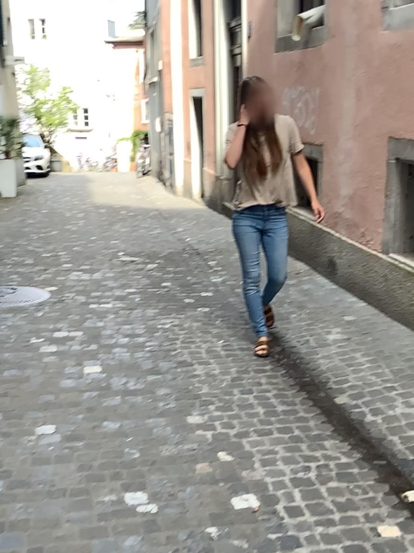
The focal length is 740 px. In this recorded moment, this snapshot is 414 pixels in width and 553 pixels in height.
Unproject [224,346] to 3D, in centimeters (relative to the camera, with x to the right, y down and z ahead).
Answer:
(11, 45, 474)

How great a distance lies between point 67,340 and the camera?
4.77 metres

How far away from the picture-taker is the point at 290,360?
4.46 meters

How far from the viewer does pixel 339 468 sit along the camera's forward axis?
3.14 meters

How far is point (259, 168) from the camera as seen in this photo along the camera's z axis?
4360mm

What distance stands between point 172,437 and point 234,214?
1.61 meters

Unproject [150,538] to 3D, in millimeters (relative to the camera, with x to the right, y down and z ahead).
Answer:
(-197, 919, 2591)

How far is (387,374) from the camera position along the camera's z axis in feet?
13.4

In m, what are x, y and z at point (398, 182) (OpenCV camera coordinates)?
(1.28, -0.63, 4.94)

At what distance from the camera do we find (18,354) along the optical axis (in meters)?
4.49

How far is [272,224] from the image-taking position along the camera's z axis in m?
4.45

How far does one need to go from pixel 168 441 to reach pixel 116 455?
271 millimetres

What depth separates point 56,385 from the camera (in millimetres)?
4018

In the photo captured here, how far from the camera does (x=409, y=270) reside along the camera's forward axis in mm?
4740
